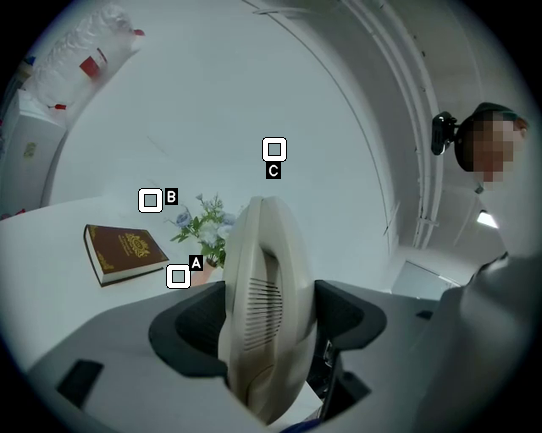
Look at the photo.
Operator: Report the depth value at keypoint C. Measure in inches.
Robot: From the viewpoint of this photo, keypoint C is 20.9 inches away.
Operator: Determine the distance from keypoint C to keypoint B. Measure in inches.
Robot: As the crow flies, keypoint C to keypoint B is 21.8 inches.
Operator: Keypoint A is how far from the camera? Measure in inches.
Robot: The image puts keypoint A at a depth of 14.7 inches.
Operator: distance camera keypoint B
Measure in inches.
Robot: The z-distance from the camera to keypoint B is 14.9 inches.
